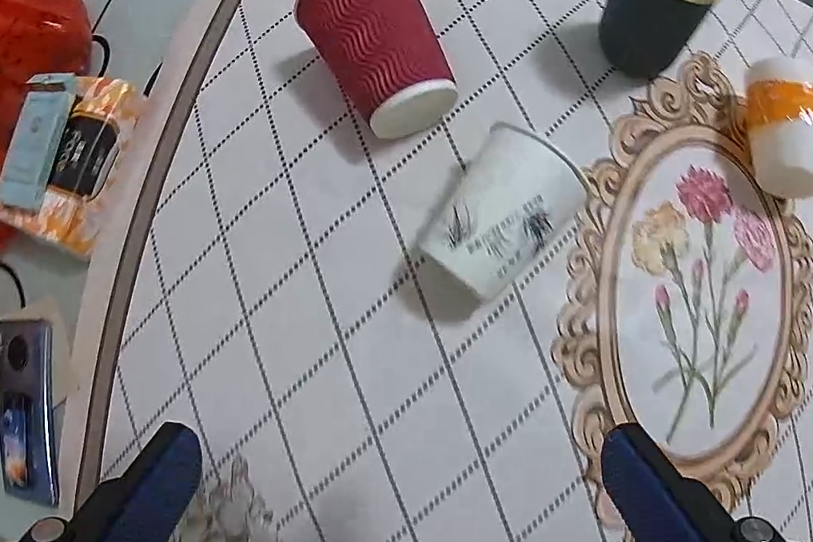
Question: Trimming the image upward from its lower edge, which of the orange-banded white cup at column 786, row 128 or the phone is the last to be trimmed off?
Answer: the orange-banded white cup

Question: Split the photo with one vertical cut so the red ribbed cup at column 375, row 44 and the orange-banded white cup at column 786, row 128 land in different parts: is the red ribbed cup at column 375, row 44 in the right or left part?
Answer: left

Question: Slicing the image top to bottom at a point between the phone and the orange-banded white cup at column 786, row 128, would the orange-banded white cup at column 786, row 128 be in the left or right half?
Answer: right

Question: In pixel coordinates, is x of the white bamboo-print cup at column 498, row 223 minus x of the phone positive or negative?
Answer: positive

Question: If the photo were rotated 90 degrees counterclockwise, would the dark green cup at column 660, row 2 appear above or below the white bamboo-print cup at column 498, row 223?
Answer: above

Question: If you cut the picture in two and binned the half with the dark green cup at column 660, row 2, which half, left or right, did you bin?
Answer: right

